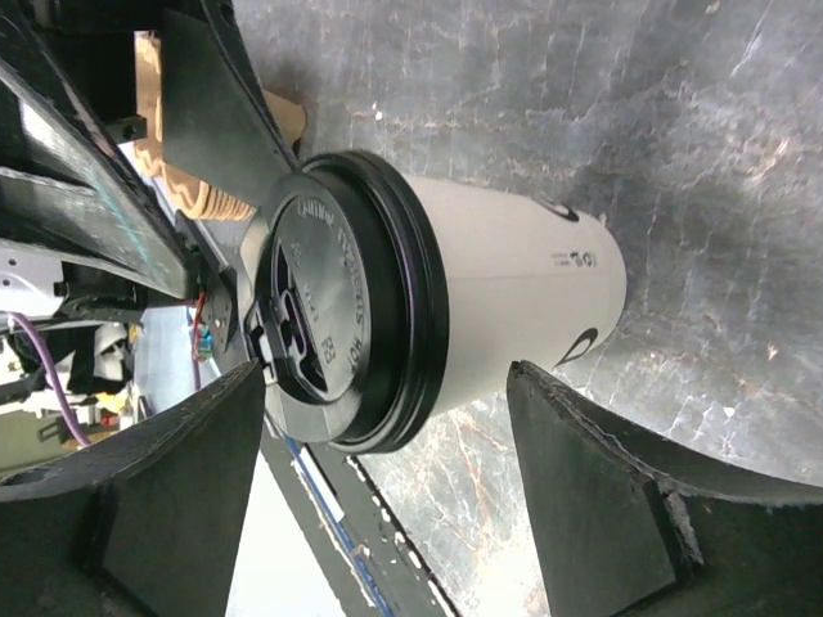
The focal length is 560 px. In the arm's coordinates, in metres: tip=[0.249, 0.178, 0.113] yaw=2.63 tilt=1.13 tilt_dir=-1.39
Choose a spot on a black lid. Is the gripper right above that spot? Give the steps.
Black lid: pixel (346, 320)
Spot straight below the gripper: (384, 372)
Gap right in the picture ≈ -0.002 m
Gap up in the picture ≈ 0.015 m
Picture right, in the arm's axes = (cos(yaw), sin(yaw)) = (cos(2.63), sin(2.63)) = (-0.872, 0.490)
Picture up, in the arm's axes = (-sin(yaw), cos(yaw)) = (-0.490, -0.872)
Move = gap right × picture right + gap up × picture up = -0.002 × (-0.872, 0.490) + 0.015 × (-0.490, -0.872) = (-0.006, -0.014) m
New position = tip + move = (0.249, 0.178) + (-0.006, -0.014) = (0.243, 0.164) m
Distance to move = √((-0.006)² + (-0.014)²) = 0.015 m
Lined up (within 0.02 m)? 0.015 < 0.02, so yes
